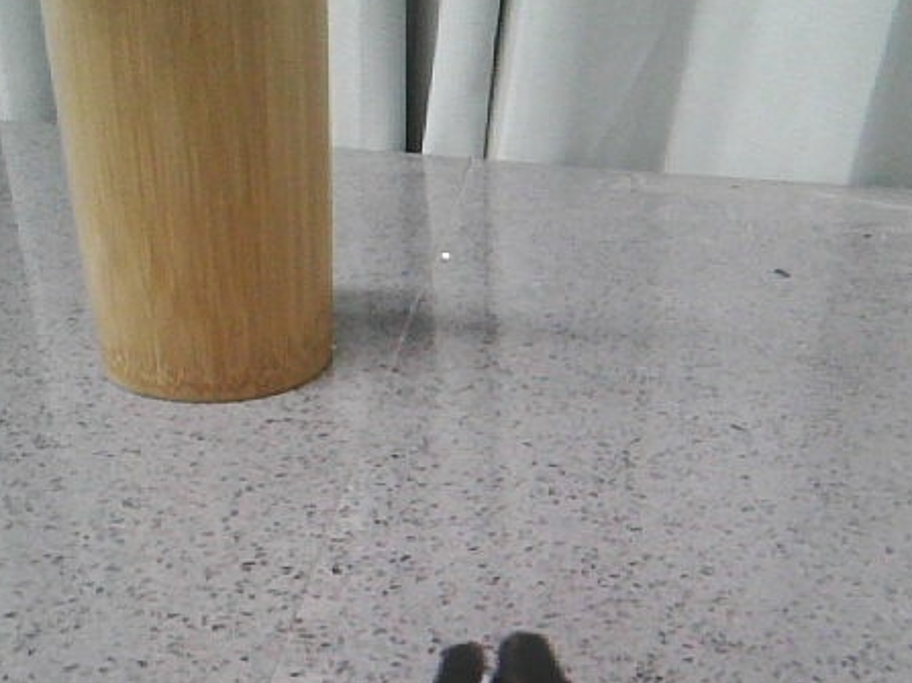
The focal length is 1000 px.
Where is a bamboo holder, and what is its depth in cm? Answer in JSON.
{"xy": [188, 76], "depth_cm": 27.8}
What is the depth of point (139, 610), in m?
0.23
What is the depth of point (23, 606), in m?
0.23
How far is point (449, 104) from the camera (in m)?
0.65
